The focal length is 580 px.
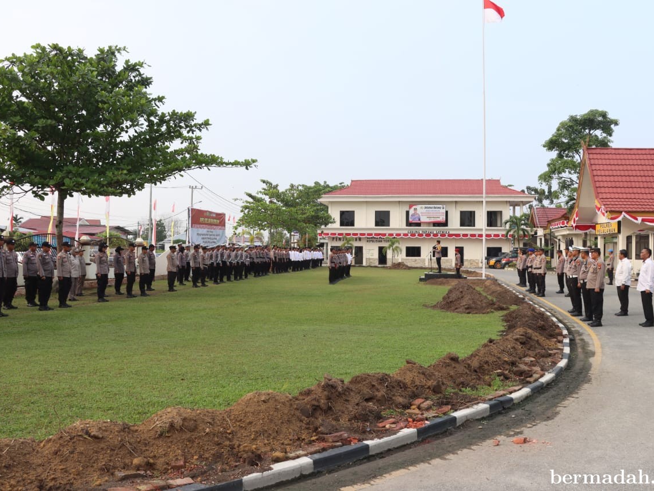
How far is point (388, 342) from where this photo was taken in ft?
31.6

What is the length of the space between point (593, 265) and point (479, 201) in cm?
3979

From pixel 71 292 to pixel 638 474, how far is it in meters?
16.5

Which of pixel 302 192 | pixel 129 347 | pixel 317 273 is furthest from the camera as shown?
pixel 302 192

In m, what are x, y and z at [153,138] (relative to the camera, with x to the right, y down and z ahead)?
(-5.54, -3.42, 18.61)

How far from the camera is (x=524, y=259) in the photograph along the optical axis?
24.9m

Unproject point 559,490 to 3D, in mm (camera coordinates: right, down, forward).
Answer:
(1613, 1697, 3990)

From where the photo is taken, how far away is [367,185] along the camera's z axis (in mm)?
55827

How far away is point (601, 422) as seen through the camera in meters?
5.60

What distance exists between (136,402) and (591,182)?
24440 millimetres

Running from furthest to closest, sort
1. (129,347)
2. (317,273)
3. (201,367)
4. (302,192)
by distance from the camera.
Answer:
(302,192) → (317,273) → (129,347) → (201,367)

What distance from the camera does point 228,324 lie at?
11.8 metres

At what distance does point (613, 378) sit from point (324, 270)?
35209 millimetres

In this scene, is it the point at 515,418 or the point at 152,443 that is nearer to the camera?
the point at 152,443

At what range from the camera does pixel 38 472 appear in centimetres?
392

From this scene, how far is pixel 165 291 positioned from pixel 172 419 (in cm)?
1657

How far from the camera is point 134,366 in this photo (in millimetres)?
7444

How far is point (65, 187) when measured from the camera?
1649 cm

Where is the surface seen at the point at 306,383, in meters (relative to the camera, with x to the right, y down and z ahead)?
(-0.23, 1.58, 6.67)

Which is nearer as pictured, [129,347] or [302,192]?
[129,347]

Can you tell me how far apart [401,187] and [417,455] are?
51.3 meters

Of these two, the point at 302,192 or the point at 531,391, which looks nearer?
the point at 531,391

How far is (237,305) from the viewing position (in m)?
15.7
